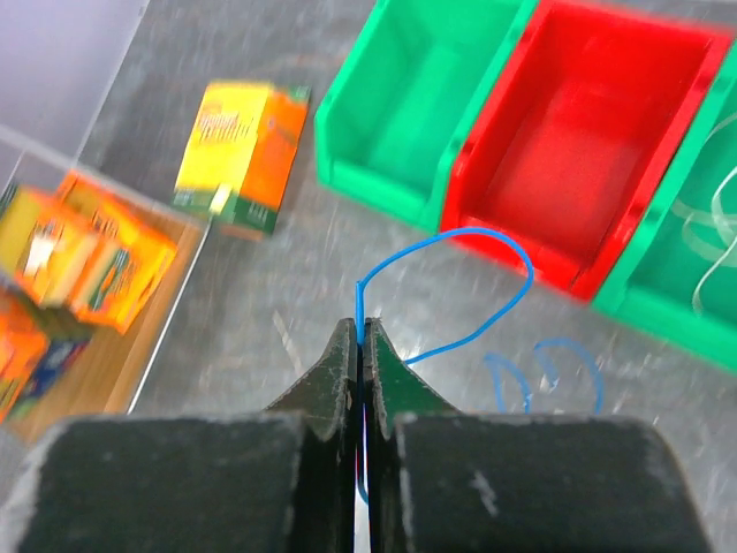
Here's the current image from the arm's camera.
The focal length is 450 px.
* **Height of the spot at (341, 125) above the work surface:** 0.05 m
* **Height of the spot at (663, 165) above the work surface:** 0.08 m
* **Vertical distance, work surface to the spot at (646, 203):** 0.08 m
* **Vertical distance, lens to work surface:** 0.37 m
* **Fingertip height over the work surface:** 0.23 m
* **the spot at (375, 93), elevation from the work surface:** 0.04 m
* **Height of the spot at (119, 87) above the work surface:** 0.00 m
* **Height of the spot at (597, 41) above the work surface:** 0.06 m
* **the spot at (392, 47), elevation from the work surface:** 0.05 m
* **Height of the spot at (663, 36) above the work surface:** 0.08 m
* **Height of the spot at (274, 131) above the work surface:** 0.04 m
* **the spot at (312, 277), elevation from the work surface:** 0.00 m
